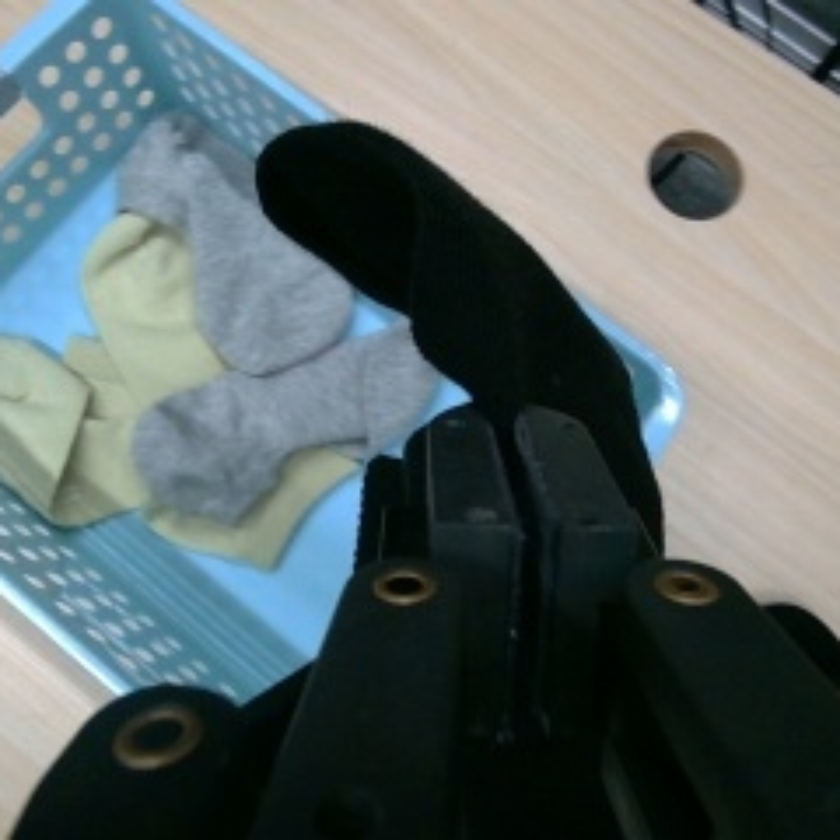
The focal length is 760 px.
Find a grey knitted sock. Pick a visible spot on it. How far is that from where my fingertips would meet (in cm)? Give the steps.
Where the fingertips would meet: at (492, 463), depth: about 11.2 cm
Grey knitted sock: at (271, 295), depth: about 35.2 cm
Ahead = object depth - fingertip depth = 35.2 - 11.2 = 24.0 cm
Right of the fingertips: about -8.3 cm
Down from the fingertips: about -6.4 cm
Distance = sqrt(ahead^2 + right^2 + down^2) = sqrt(24.0^2 + (-8.3)^2 + (-6.4)^2) = 26.2 cm
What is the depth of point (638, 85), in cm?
39.0
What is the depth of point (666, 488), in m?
0.353
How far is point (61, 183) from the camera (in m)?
0.350
